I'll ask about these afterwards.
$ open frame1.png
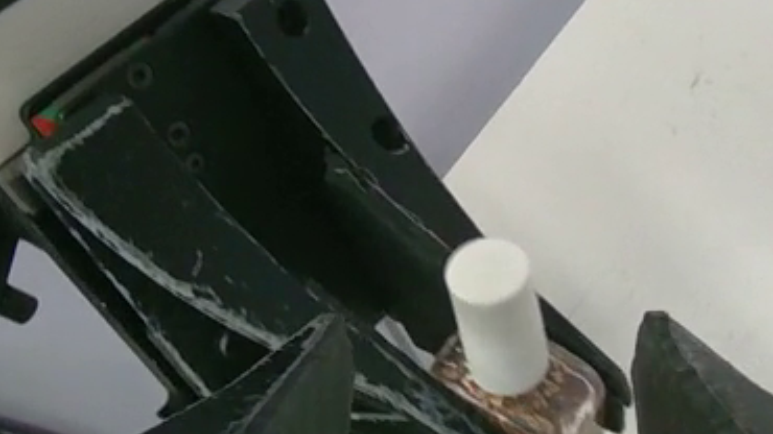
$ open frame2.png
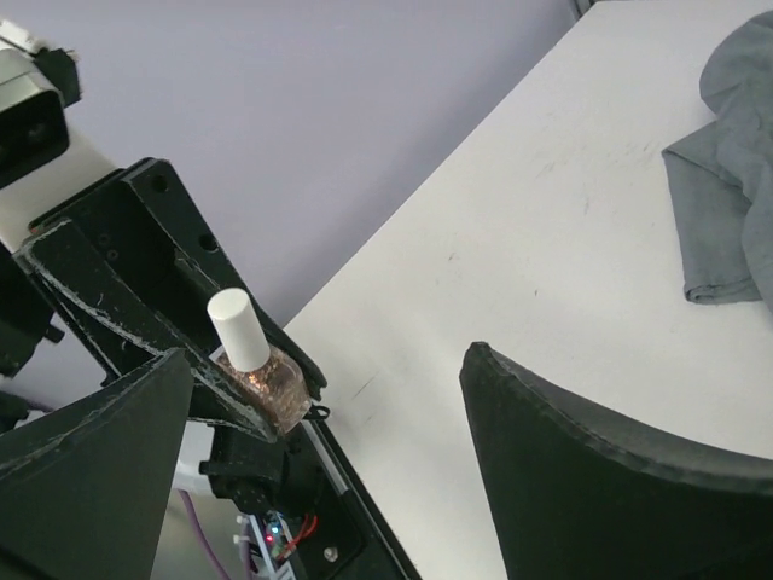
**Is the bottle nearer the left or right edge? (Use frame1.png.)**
Right

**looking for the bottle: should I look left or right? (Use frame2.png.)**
Left

